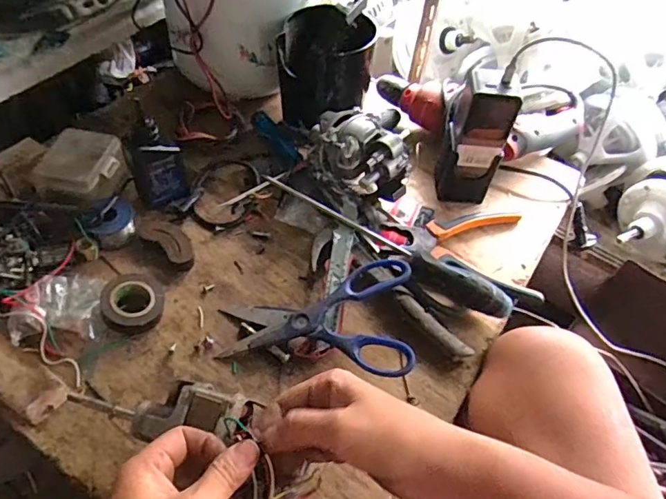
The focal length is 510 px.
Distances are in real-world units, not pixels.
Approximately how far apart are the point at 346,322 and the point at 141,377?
0.210 m

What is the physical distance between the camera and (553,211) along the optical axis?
654 millimetres

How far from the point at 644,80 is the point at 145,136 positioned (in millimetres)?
726

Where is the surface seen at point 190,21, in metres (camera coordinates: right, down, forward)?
(-0.174, -0.279, 0.620)

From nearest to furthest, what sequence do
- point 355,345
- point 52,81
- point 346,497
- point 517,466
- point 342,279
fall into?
point 517,466 → point 346,497 → point 355,345 → point 342,279 → point 52,81

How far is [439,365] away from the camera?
0.515 meters

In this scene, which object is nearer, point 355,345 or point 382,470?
point 382,470

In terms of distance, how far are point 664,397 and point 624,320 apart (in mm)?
126

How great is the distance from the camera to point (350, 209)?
1.939 ft

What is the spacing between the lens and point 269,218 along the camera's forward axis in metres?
0.613

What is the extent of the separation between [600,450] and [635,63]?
64.0 cm

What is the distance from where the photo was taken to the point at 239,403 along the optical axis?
39.4cm

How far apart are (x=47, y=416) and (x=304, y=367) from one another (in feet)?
0.774

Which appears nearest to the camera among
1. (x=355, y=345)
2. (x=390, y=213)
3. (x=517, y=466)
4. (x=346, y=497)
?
(x=517, y=466)

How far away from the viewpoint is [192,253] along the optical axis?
571 mm

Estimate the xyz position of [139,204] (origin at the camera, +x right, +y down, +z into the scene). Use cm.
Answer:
(-23.9, -5.6, 62.1)

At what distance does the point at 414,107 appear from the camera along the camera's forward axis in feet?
2.269

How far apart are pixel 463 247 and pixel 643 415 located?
401mm

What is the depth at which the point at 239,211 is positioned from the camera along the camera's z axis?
61.2 centimetres

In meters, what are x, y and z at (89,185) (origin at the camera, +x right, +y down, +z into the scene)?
(-0.270, -0.071, 0.558)

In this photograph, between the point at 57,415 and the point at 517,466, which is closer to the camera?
the point at 517,466

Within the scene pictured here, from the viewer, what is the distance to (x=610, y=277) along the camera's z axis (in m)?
0.798

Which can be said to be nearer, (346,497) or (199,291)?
(346,497)
